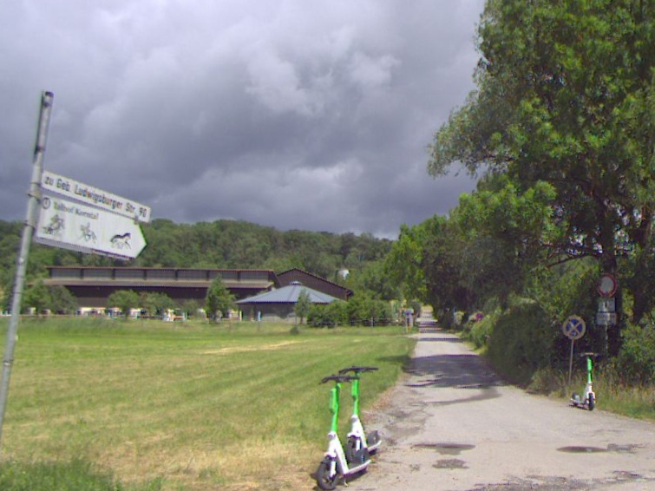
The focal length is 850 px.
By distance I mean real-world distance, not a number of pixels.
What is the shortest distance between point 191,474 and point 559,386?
42.5 ft

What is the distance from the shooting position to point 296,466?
9.55 meters

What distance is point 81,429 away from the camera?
12.7 meters

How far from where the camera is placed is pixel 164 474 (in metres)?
8.91

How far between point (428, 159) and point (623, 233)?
960 centimetres

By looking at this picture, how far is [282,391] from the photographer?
63.8 feet

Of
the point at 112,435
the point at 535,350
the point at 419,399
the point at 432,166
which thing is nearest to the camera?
the point at 112,435

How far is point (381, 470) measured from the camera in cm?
953

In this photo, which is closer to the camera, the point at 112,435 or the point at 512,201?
the point at 112,435

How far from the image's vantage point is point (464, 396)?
748 inches

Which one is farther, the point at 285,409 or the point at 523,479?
the point at 285,409

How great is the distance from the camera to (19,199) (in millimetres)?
7653

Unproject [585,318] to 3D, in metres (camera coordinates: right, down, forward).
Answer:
(7.12, 1.91, 22.80)

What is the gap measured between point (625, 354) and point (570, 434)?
19.7 feet

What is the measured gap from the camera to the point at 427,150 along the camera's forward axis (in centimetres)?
3368

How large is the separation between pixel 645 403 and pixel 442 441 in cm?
587

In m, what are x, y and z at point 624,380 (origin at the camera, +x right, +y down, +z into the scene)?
(6.39, 2.77, 17.57)

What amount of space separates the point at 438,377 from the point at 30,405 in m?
12.3

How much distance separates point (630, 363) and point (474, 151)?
49.8ft

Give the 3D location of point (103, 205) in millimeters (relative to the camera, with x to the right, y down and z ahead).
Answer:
(-2048, -341, 8512)

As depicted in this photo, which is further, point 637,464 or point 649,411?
point 649,411

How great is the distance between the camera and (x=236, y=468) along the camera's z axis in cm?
957

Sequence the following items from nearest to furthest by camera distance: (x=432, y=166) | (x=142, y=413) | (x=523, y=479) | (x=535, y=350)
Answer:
(x=523, y=479) < (x=142, y=413) < (x=535, y=350) < (x=432, y=166)
